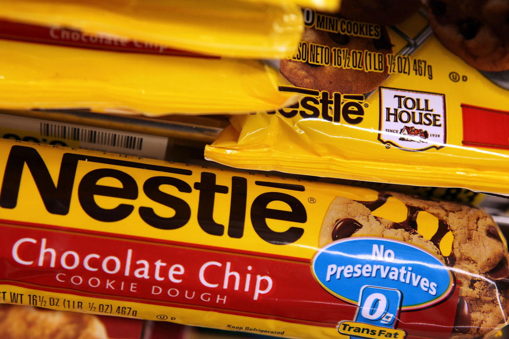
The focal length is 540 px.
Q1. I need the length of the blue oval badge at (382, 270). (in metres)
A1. 0.050 metres

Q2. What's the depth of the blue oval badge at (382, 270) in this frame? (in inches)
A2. 7.5 inches

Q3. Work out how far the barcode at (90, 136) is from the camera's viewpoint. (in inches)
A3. 8.3 inches

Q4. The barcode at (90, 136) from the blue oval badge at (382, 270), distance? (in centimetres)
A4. 12.0 centimetres

